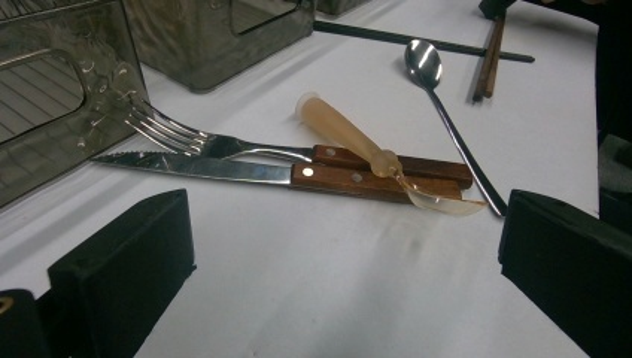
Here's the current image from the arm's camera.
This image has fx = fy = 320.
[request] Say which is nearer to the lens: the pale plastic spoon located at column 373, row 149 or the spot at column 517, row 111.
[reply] the pale plastic spoon located at column 373, row 149
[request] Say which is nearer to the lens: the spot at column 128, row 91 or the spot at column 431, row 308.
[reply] the spot at column 431, row 308
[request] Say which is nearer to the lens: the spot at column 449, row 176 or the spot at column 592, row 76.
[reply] the spot at column 449, row 176
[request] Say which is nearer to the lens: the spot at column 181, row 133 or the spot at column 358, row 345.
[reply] the spot at column 358, row 345
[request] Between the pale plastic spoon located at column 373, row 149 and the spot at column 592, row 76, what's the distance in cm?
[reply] 31.2 cm
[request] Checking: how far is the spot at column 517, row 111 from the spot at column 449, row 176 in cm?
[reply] 13.3 cm
